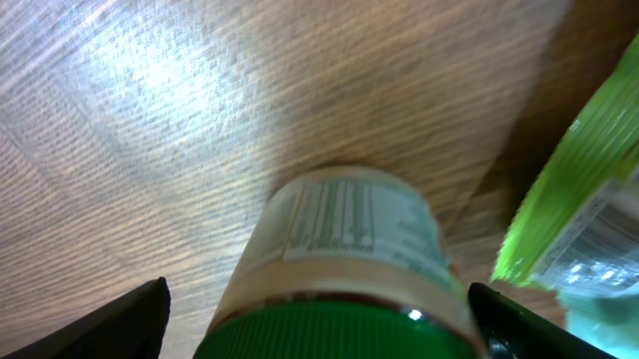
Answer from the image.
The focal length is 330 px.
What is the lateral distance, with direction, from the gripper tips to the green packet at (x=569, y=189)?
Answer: right: 7.3 cm
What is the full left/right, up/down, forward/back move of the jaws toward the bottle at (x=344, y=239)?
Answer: right: 0.7 cm, up: 2.4 cm, back: 0.5 cm
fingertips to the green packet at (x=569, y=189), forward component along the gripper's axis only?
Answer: 1.1 cm
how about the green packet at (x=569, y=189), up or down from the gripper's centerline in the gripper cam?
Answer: up
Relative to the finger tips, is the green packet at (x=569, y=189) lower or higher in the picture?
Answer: higher
